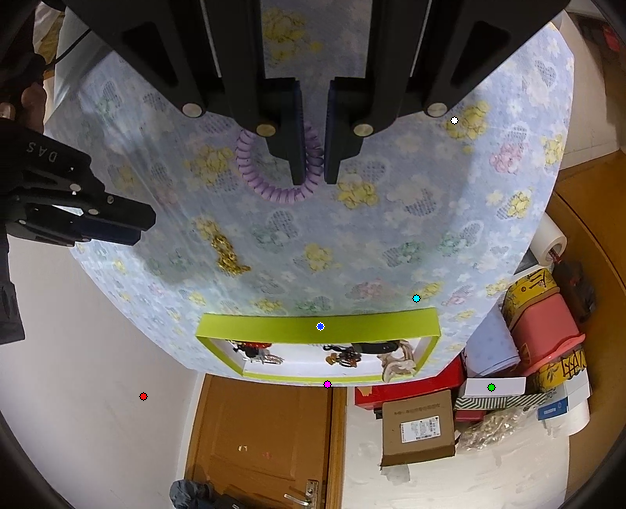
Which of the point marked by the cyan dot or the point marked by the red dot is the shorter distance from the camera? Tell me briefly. The point marked by the cyan dot is the nearer one.
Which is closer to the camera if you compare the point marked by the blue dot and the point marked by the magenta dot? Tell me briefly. The nearer one is the point marked by the blue dot.
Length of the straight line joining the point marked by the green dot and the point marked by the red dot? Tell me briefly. ~153.7 centimetres
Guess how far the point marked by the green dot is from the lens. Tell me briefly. That's 45.4 centimetres.
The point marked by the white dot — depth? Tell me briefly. Roughly 10.8 centimetres.
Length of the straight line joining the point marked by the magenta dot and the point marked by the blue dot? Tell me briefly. Just about 28.8 centimetres.
